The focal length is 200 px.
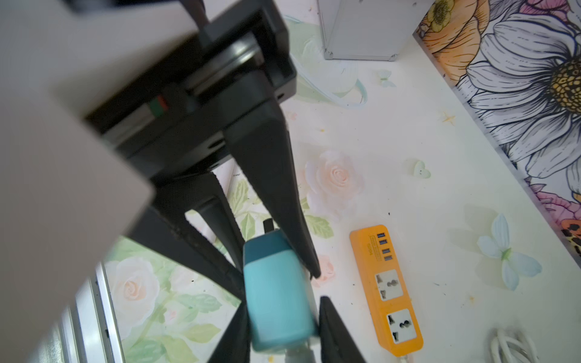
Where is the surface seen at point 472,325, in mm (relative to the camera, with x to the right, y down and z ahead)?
(292, 197, 316)

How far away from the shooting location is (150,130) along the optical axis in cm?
6.8

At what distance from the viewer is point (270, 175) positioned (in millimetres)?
76

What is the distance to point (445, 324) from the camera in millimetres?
313

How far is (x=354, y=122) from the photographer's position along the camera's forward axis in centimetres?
39.3

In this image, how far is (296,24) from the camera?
0.444 m

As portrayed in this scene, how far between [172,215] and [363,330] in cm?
32.6

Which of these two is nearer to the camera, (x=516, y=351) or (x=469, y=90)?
(x=516, y=351)

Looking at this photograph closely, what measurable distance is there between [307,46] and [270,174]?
1.492 ft

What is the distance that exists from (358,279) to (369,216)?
0.314 ft

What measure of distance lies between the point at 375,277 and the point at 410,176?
192 millimetres

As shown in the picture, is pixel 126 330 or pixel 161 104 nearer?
pixel 161 104

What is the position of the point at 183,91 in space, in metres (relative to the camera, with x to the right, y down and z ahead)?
(-0.033, -0.030, 0.067)

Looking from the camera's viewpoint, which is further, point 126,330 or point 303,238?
point 126,330

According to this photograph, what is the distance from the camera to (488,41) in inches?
15.48

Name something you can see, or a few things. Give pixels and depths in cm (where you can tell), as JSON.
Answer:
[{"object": "coiled white cord", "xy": [512, 345]}, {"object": "orange power strip", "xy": [386, 289], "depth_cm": 28.9}]

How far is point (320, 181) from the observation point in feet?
1.163

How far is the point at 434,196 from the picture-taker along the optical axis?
368 mm
